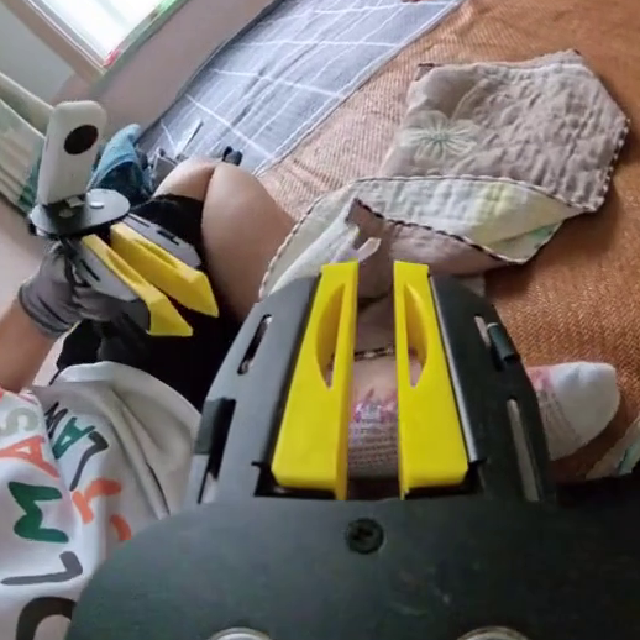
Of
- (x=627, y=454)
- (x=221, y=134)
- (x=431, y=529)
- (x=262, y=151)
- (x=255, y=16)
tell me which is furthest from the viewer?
(x=255, y=16)

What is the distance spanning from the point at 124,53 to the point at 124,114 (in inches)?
13.38

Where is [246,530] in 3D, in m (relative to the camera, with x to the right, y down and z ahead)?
(-0.013, 0.035, 0.053)

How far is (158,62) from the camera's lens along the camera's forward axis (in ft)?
4.961

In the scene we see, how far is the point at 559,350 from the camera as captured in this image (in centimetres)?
24.3

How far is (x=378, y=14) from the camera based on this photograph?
75.2 cm

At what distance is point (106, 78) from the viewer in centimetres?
143.8

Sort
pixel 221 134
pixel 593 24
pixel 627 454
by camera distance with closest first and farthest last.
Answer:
pixel 627 454 < pixel 593 24 < pixel 221 134

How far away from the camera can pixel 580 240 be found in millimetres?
253

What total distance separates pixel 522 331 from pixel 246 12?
225.9 cm

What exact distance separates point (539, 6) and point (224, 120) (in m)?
0.941

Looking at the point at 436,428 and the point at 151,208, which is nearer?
the point at 436,428

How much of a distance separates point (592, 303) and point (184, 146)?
1.302 meters

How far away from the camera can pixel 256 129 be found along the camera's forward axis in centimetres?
80.3

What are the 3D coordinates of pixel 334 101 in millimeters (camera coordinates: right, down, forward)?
(14, -453, 638)

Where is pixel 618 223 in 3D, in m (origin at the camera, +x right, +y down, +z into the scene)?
(0.274, -0.084, 0.233)

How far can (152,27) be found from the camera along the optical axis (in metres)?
1.372

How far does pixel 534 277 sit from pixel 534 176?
0.125 meters

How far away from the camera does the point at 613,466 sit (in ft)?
0.641

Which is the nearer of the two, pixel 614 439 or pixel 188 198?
pixel 614 439

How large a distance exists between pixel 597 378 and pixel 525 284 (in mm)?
119

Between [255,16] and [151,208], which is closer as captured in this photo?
[151,208]

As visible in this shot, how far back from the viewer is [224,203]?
0.433 metres
